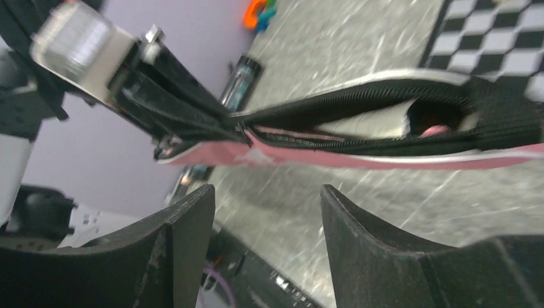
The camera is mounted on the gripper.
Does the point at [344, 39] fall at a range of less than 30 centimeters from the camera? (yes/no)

no

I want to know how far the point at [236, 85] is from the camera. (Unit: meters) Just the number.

0.797

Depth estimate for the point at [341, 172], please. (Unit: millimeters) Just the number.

543

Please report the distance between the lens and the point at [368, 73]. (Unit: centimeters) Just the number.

57.7

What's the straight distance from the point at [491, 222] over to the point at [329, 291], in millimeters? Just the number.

271

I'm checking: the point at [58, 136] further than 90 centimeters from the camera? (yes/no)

no

